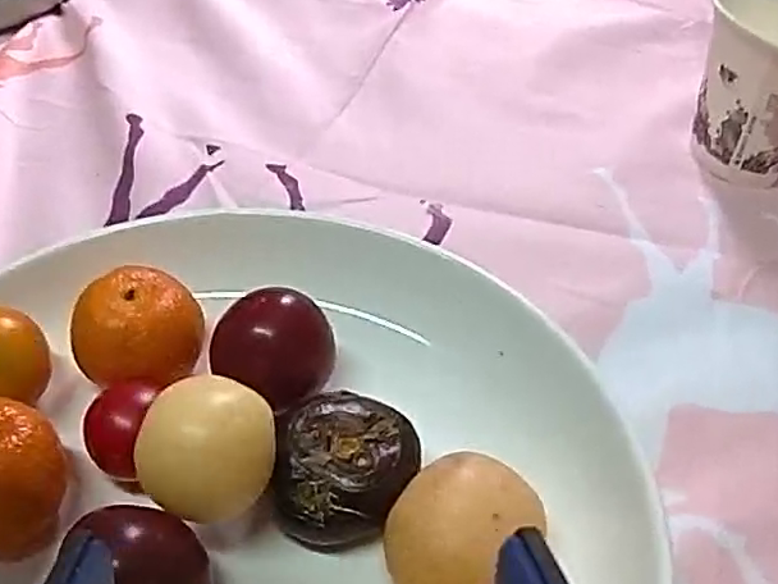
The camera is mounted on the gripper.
Input: If the paper cup and the pale yellow fruit @ 205,446 were towed in a line straight toward the camera, would the pale yellow fruit @ 205,446 be in front?
Output: yes
Input: In a mirror-image copy of this picture, where would the paper cup be relative to the pale yellow fruit @ 205,446: right or left?
Output: left
Input: To stop the paper cup from being pushed sideways into the pale yellow fruit @ 205,446, which side of the paper cup should a stopper go on, left or right, as the camera sees it?
Output: left
